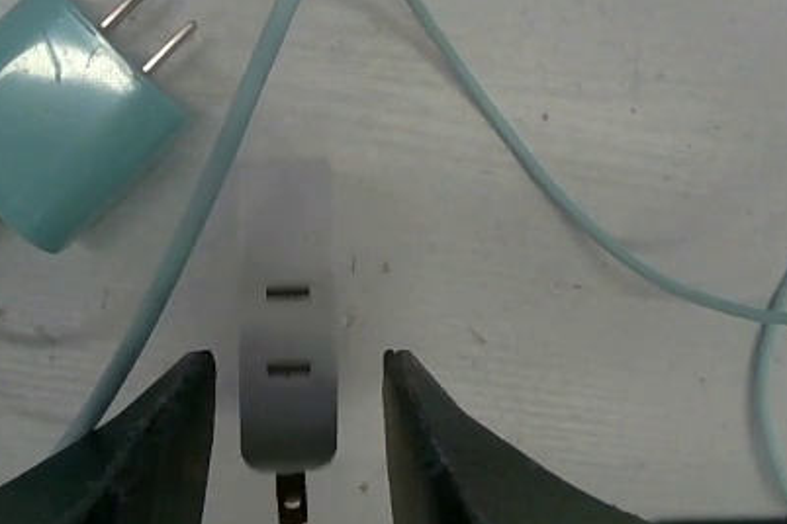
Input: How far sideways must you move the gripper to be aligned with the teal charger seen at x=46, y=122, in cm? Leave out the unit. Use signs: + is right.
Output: -5.1
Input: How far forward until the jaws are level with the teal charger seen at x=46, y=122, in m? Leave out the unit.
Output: 0.039
